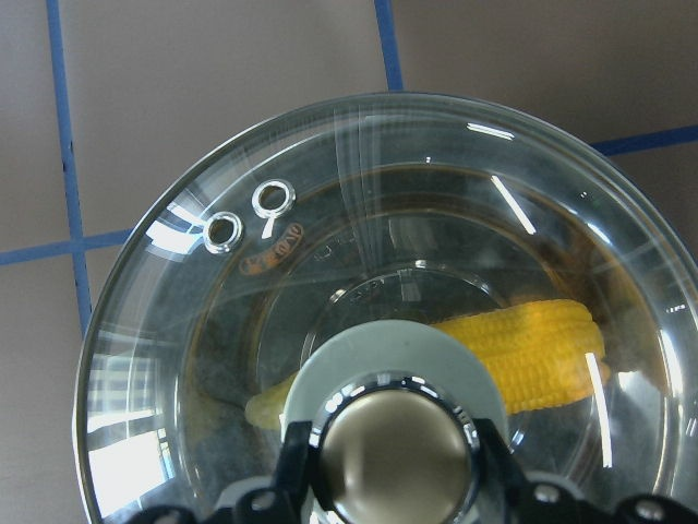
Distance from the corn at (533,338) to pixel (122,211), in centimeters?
About 29.1 cm, straight-line.
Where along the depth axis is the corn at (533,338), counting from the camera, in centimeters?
It's about 22.0 cm away.
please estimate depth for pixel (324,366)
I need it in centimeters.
Maybe 16.3 cm.
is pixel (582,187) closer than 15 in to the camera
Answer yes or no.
yes
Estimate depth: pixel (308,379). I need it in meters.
Looks like 0.163 m.
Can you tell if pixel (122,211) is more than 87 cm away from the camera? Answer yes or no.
no
